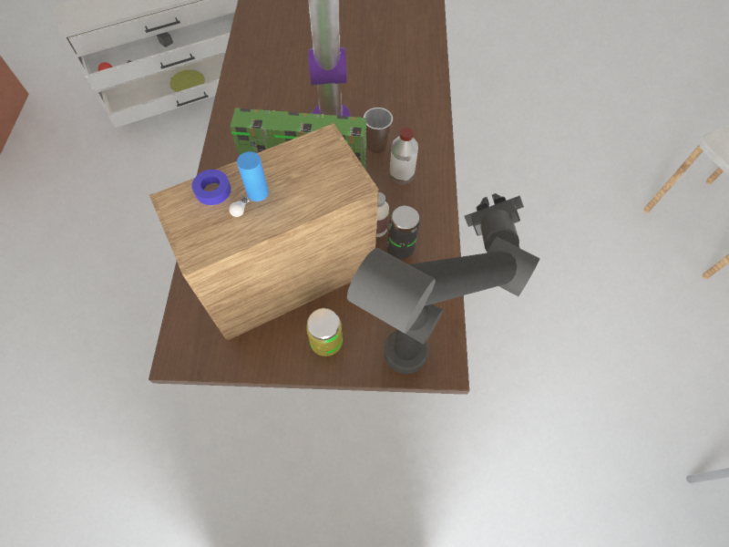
In this image, the depth of the spot at column 405, row 525 is roughly 1.72 metres.
From the viewpoint of this photo, the jar at column 324, row 332 is 0.95 metres away.
The camera sees the spot at column 196, row 311 at a depth of 1.08 metres.
The real-world distance between the bulb at column 238, row 207 and the jar at column 324, row 332 is approximately 0.28 metres.
The bulb at column 238, row 207 appears at a camera distance of 0.83 metres.
The depth of the spot at column 585, row 232 is 2.27 metres.
Of the spot at column 536, row 341 and the spot at column 36, row 191, the lower depth value goes to the spot at column 536, row 341.
